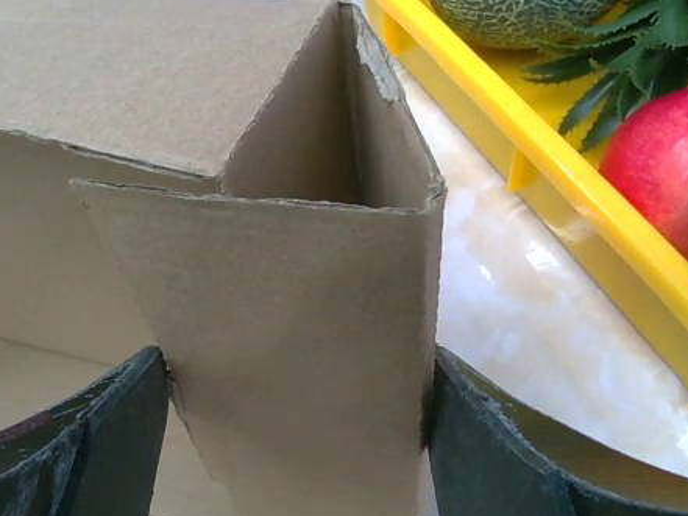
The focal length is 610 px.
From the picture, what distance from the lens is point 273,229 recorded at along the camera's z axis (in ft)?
0.31

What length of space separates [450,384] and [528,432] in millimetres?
30

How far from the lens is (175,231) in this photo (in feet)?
0.33

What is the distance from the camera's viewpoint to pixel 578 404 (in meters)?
0.25

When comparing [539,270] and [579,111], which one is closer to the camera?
[539,270]

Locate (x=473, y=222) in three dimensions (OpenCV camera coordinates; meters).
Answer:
(0.064, -0.018, 0.310)

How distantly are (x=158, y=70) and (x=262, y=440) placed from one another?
86 mm

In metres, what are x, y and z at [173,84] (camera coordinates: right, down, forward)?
(-0.031, -0.031, 0.109)

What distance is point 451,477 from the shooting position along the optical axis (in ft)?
0.40

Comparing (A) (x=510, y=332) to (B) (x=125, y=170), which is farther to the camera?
(A) (x=510, y=332)

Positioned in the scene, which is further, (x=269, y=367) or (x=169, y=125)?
(x=269, y=367)

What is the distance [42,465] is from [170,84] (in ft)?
0.22

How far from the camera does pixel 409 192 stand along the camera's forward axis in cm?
11.0

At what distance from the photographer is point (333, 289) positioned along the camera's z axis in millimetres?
101

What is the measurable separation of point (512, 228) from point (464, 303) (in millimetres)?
49

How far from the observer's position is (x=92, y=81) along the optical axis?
0.12m

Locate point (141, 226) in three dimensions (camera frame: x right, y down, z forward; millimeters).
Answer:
(-35, -5, 103)

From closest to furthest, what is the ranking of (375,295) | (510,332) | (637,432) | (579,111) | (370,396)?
(375,295), (370,396), (637,432), (510,332), (579,111)

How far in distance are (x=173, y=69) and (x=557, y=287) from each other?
22.0 centimetres

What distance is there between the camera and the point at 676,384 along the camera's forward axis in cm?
25.3

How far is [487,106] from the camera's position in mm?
276

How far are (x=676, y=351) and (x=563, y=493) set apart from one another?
0.660ft

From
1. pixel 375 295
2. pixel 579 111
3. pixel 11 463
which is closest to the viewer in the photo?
pixel 11 463
